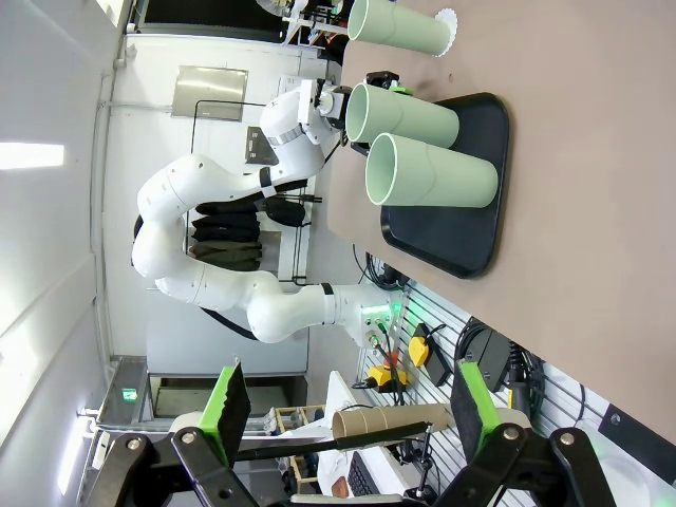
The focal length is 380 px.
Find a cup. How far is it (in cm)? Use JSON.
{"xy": [409, 171], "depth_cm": 41.4}
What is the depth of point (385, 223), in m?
0.774
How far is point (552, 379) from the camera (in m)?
0.526
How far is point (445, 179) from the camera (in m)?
0.438
